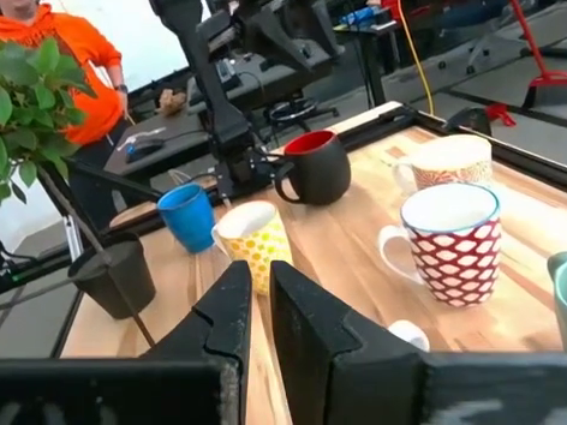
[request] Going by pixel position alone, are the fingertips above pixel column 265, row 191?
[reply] No
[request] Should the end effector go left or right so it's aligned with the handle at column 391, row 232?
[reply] Right
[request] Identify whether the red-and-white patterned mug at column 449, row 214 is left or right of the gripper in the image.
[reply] Right
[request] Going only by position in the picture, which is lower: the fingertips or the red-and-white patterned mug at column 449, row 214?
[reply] The fingertips
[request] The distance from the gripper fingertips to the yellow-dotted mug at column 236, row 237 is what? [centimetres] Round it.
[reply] About 41 centimetres
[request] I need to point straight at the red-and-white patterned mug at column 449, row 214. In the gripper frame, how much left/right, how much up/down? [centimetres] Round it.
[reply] 20 centimetres to the right, then 8 centimetres down
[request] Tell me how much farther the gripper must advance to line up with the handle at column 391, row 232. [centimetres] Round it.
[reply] About 27 centimetres
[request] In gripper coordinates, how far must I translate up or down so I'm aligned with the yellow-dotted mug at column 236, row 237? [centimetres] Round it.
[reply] 16 centimetres down
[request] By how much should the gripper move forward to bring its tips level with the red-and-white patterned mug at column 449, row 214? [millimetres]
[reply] About 247 millimetres
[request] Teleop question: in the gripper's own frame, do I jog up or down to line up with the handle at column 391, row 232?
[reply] Down
